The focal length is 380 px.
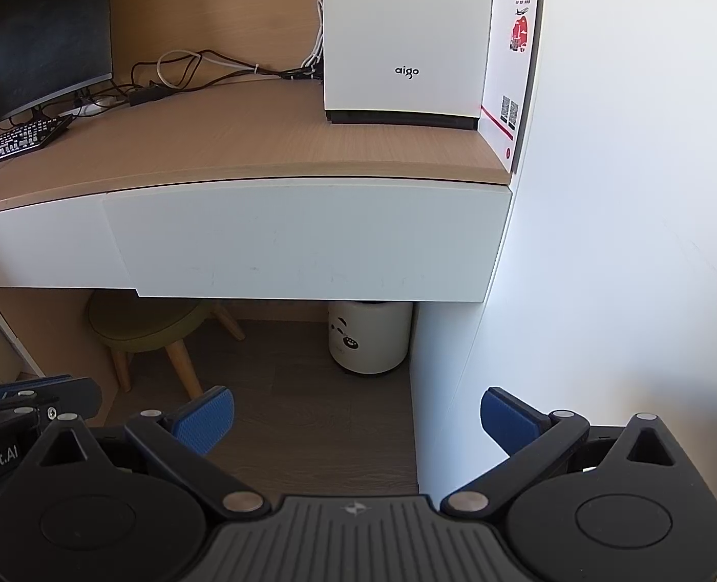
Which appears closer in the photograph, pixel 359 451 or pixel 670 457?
pixel 670 457

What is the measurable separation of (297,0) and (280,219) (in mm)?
537

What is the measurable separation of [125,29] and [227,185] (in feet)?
2.100

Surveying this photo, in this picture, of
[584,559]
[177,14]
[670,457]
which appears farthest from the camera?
[177,14]

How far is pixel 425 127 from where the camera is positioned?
0.466m

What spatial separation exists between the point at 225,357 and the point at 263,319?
0.201 metres

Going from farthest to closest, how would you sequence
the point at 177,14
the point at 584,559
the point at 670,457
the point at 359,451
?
the point at 359,451 → the point at 177,14 → the point at 670,457 → the point at 584,559

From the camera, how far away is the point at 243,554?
0.043 meters

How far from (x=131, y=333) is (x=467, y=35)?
0.902m

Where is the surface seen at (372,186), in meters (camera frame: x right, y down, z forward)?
(0.015, -0.108, 0.392)

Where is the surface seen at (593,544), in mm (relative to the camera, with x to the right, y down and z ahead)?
(35, 37, 40)

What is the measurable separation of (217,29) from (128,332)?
0.723 m

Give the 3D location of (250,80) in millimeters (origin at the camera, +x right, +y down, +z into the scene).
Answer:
(-229, -448, 715)

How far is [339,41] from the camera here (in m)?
0.403

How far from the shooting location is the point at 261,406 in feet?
3.683

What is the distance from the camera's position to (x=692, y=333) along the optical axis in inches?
5.00

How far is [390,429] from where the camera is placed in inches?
42.08

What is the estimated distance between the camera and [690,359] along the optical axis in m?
0.127

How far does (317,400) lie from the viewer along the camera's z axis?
3.742 ft

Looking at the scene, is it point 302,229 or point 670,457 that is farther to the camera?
point 302,229

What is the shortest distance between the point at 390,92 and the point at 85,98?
76.8 centimetres

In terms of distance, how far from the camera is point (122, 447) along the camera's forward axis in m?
0.074

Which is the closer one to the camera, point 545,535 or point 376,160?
point 545,535
